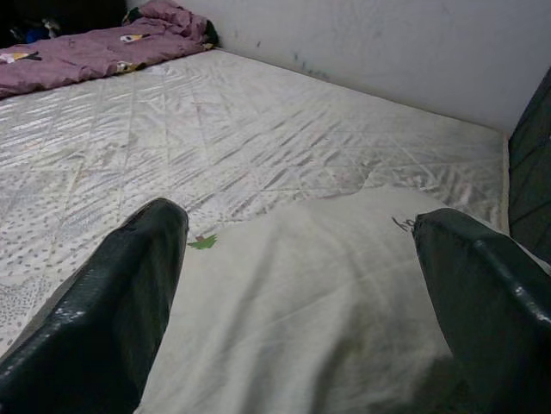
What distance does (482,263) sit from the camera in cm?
7.1

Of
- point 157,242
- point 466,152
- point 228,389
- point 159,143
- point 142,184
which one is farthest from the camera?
point 466,152

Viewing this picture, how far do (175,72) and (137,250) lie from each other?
1.414 m

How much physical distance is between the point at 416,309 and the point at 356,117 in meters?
0.905

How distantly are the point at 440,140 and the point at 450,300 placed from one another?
1.157 metres

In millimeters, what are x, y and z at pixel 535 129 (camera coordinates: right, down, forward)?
(675, -192, 906)

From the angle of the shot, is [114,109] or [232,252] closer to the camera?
[232,252]

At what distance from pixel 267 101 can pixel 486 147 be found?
0.724 meters

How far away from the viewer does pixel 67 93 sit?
3.589 ft

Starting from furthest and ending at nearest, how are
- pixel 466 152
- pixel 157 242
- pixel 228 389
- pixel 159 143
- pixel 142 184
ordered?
pixel 466 152 > pixel 159 143 > pixel 142 184 > pixel 228 389 > pixel 157 242

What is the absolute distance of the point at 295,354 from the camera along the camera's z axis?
1.061 feet

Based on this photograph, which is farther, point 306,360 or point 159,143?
point 159,143

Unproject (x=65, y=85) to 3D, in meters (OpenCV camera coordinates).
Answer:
(-0.690, -0.385, 1.140)

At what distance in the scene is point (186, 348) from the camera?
12.97 inches

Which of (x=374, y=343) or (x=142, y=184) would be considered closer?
(x=374, y=343)

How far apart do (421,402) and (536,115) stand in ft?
3.100

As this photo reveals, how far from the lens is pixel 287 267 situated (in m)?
0.398

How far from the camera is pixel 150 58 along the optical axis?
1.367 metres

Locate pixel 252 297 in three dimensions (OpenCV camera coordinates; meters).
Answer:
(-0.024, 0.097, 0.363)

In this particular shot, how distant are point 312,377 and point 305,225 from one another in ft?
0.662

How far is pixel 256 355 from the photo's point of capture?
31.9 cm

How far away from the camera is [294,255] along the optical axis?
1.360 feet

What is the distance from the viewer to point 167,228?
0.272 ft
